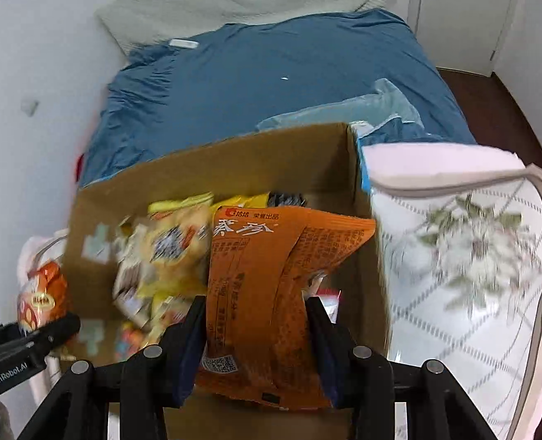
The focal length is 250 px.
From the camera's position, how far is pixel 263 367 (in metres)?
0.094

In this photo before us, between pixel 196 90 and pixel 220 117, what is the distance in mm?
215

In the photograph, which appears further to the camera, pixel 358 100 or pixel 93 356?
pixel 358 100

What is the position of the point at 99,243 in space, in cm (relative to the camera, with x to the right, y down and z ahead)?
(-23.1, 2.9, 28.8)

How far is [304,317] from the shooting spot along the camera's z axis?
97mm

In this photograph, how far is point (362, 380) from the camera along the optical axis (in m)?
0.063

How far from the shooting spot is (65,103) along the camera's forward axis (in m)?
0.719

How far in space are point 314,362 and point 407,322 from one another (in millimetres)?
141

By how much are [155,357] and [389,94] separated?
0.737 meters

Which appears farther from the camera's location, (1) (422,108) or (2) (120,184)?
(1) (422,108)

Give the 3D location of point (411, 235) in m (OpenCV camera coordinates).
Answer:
(0.132, 0.012, 0.213)

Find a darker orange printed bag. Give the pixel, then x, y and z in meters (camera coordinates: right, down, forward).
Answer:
(271,288), at (0.000, 0.026, 0.095)

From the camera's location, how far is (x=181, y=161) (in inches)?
8.68

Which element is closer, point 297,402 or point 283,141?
point 297,402

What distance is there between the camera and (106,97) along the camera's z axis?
3.184 ft

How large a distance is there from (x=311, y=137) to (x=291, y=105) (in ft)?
2.194

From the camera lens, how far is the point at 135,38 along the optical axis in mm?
975

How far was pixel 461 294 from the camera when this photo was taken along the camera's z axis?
0.165 metres
